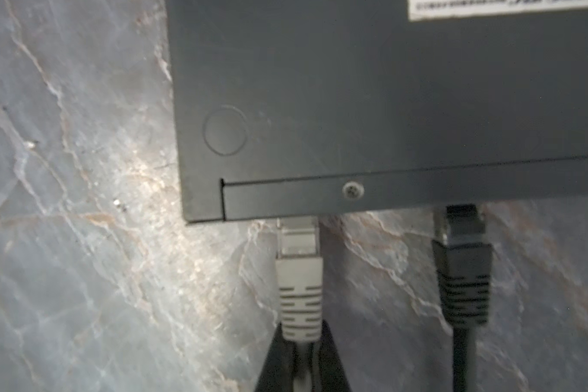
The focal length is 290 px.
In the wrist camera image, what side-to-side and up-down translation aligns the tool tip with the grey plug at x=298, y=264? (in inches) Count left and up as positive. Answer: (0.0, 1.2)
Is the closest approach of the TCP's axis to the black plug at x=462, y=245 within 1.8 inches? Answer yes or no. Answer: No.
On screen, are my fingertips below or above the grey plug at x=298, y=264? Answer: Below.
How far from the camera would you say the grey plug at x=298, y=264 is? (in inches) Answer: 3.1
